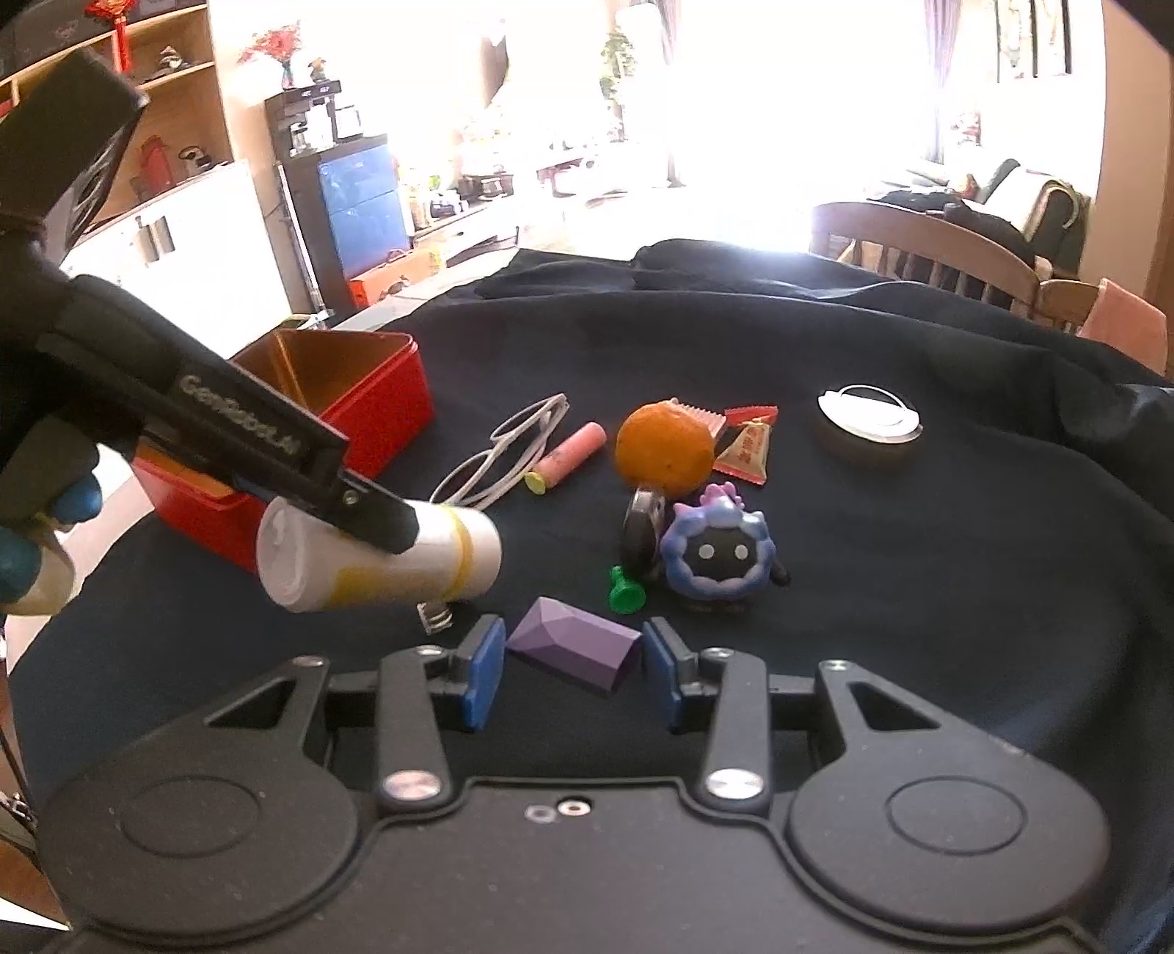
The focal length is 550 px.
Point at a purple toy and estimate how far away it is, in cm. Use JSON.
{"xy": [564, 641], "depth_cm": 13.9}
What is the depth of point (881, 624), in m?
0.23
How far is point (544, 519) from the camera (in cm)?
30.3
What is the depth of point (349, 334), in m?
0.38
